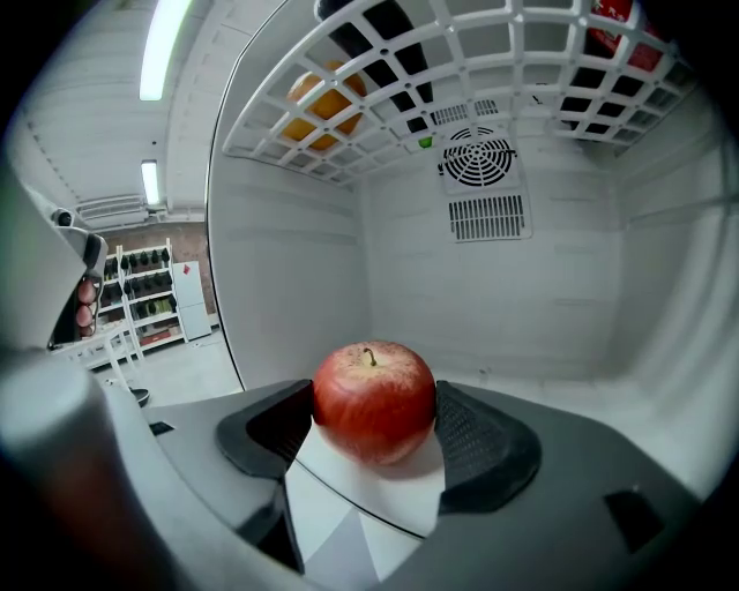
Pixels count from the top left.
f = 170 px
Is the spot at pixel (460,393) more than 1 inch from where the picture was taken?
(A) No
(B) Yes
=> B
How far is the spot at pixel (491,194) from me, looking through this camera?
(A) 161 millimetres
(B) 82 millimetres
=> A
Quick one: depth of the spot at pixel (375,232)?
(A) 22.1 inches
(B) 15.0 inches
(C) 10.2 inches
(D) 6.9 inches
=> C
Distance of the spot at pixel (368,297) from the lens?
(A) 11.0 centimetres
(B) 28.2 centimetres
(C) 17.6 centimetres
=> B
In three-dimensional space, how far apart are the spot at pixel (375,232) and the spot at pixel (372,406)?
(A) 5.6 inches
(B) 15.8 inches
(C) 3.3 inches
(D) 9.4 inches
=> D
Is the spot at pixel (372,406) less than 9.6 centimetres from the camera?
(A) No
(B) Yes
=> B
